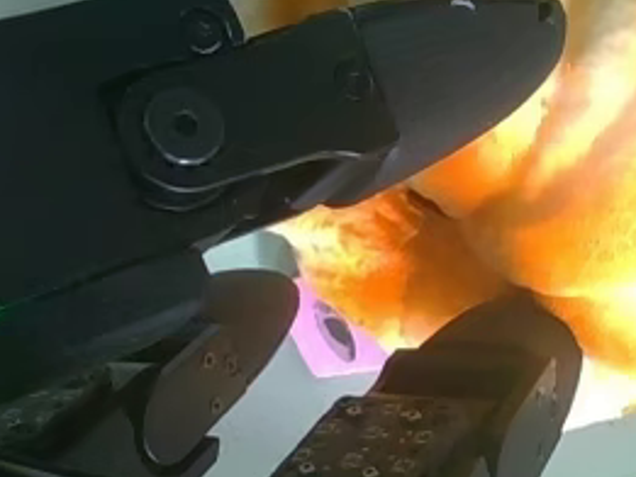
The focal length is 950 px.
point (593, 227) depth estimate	13 centimeters
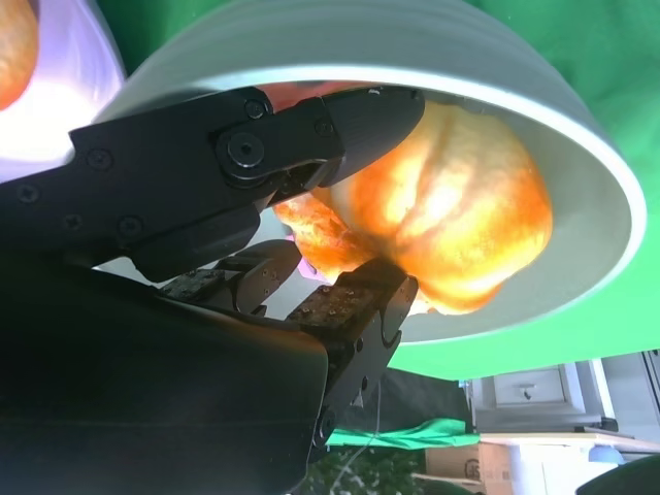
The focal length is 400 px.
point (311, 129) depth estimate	8 centimeters
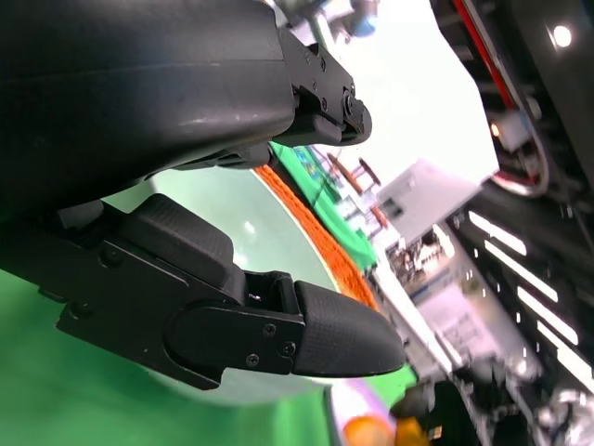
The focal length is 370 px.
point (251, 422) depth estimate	26 centimeters
